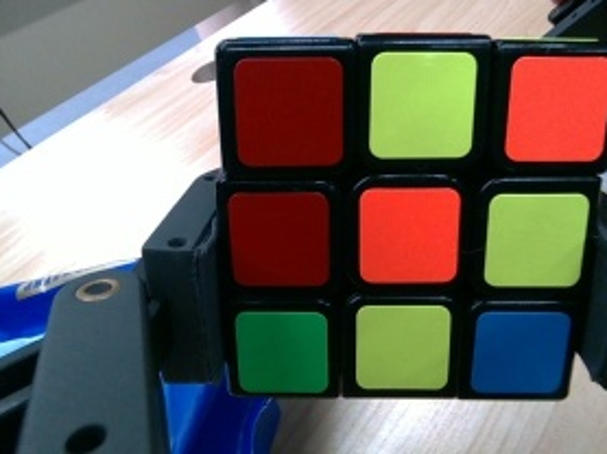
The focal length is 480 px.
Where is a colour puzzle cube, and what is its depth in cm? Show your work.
Pixel: (418, 142)
Edge pixels: (219, 217), (594, 217)
Size in pixels = 594 - 219 = 375 px
True size: about 6.0 cm
Depth = focal length * true size / size in pixels = 480 * 6.0 / 375 = 7.7 cm
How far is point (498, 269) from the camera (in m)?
0.077
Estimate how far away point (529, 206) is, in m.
0.074
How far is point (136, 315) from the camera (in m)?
0.063
